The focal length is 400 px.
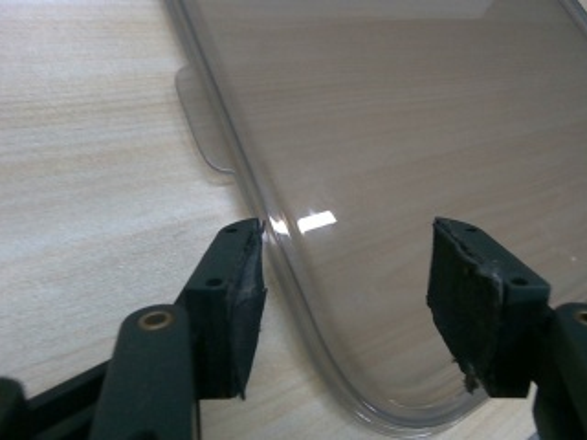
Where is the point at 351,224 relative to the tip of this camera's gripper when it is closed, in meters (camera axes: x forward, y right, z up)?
(0.034, 0.005, 0.006)

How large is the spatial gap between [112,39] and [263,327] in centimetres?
11.1

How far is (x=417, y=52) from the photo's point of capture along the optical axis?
0.211 m

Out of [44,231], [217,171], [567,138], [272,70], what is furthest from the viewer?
[567,138]

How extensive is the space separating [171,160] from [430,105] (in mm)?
132

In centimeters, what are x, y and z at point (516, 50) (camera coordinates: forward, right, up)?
(25.8, 15.0, 11.4)

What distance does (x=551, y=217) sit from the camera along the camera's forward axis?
196 millimetres

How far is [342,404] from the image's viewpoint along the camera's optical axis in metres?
0.117

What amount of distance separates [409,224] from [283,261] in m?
0.058

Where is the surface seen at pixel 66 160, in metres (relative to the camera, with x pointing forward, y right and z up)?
(0.118, -0.065, 0.017)

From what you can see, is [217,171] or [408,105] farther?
[408,105]

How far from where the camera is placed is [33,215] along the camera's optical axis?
109 mm

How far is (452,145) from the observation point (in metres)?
0.189

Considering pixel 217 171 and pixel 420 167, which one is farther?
pixel 420 167

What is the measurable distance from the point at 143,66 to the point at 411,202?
0.113 meters

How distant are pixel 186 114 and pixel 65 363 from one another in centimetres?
8.4

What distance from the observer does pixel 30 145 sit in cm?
11.6

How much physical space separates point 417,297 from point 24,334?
11.6 cm

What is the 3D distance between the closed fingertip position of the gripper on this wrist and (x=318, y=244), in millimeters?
26

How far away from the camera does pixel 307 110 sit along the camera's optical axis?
6.39 inches

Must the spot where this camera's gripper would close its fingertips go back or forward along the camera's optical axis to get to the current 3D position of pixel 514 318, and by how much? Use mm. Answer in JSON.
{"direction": "back", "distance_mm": 47}

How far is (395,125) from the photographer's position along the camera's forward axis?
0.179 metres

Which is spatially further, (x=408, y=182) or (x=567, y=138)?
(x=567, y=138)

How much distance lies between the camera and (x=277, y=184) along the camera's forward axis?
142 mm

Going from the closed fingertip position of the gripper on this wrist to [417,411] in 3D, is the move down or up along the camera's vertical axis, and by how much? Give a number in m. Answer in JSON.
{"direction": "down", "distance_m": 0.054}

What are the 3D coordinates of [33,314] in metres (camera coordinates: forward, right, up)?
(0.100, -0.063, -0.023)

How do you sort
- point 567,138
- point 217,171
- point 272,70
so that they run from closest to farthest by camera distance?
point 217,171 < point 272,70 < point 567,138
